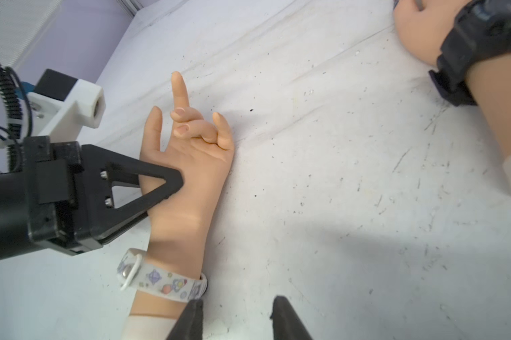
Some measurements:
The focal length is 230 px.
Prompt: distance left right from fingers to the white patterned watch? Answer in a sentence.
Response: With respect to the gripper tips, the lateral displacement of the white patterned watch is 4.8 centimeters left.

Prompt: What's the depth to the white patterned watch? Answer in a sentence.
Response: The range from the camera to the white patterned watch is 15.9 centimeters.

